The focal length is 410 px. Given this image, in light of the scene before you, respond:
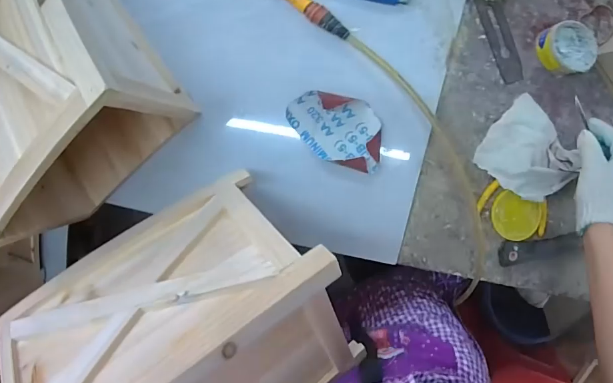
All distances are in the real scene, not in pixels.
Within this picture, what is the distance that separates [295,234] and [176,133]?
8.49 inches

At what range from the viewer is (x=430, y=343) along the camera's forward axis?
0.473 metres

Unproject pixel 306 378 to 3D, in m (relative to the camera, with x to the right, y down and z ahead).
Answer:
(-0.006, 0.208, 0.430)

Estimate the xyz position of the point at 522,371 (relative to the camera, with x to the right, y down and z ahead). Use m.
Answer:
(0.535, 0.452, 0.856)

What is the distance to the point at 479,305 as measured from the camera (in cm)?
92.8

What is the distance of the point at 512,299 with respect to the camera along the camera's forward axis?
920 millimetres

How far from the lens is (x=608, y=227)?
0.348 m

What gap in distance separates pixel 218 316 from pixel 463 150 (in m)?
0.395

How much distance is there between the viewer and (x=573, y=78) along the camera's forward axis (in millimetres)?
518

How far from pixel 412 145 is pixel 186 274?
329 millimetres

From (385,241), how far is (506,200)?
0.622 feet

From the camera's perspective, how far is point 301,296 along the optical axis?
351 mm

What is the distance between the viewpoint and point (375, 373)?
0.427 metres

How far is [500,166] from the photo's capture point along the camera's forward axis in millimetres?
530

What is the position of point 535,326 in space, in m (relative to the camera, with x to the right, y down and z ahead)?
(0.603, 0.355, 0.927)

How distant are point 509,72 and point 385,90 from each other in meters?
0.190

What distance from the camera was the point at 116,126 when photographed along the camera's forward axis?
20.30 inches

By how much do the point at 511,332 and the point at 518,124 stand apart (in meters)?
0.658
